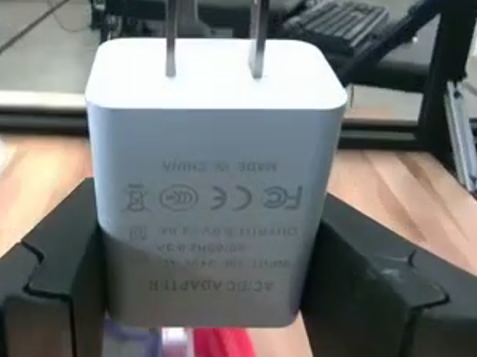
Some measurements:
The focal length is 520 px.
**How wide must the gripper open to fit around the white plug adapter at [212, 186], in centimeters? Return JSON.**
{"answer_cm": 3.4}

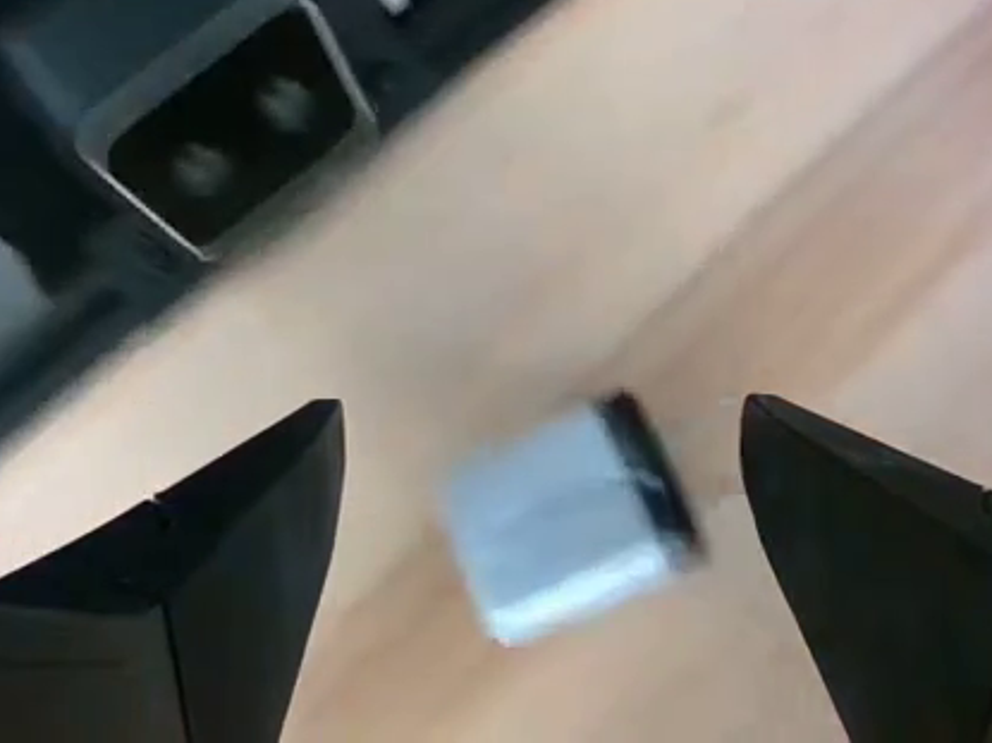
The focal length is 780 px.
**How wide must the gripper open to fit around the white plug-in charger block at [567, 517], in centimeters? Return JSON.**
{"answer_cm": 3.5}

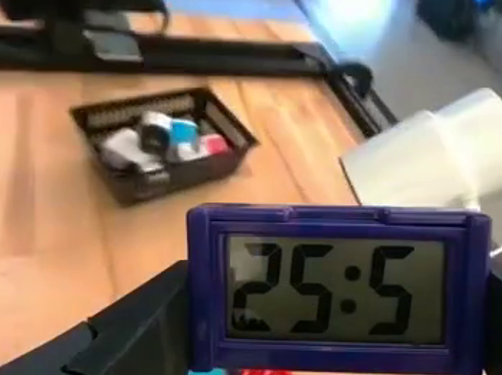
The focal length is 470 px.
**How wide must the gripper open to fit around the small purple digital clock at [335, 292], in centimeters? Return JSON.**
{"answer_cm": 3.3}

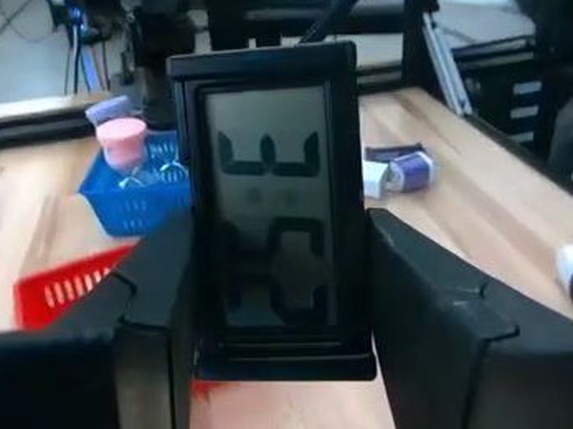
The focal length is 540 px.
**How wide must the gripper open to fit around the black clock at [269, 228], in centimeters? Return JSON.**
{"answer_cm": 3.1}

